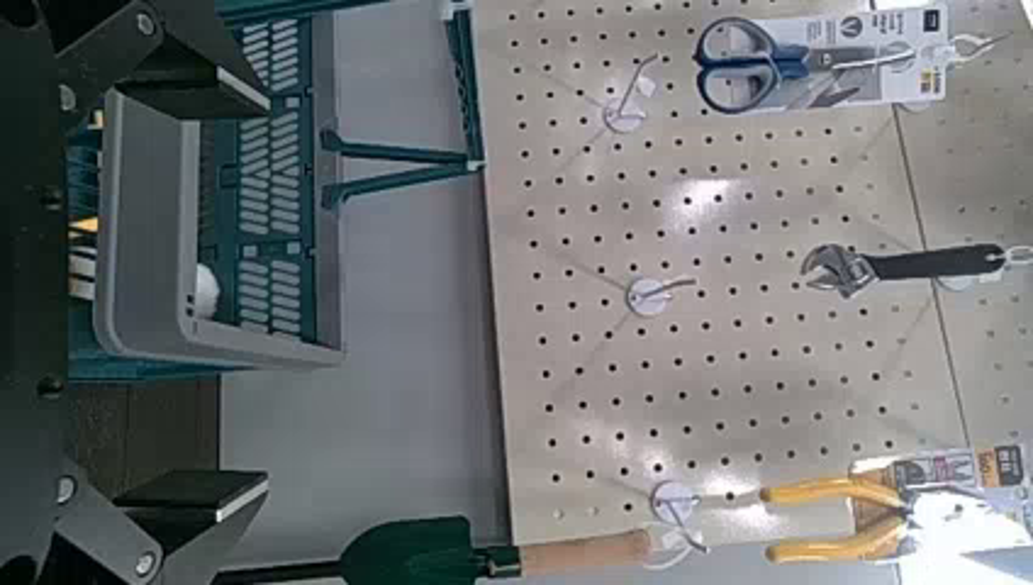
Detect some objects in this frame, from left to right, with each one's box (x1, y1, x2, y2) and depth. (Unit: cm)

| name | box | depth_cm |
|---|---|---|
| beige pegboard | [475, 0, 965, 544] | 46.5 |
| white pegboard hook | [602, 54, 660, 134] | 49.7 |
| white pegboard hook | [626, 278, 697, 317] | 46.6 |
| white pegboard hook | [646, 483, 711, 570] | 43.8 |
| blue scissors | [694, 17, 884, 115] | 40.9 |
| yellow pliers | [760, 478, 911, 563] | 35.8 |
| beige pegboard | [899, 0, 1033, 444] | 49.5 |
| white pegboard hook | [926, 32, 1011, 66] | 51.3 |

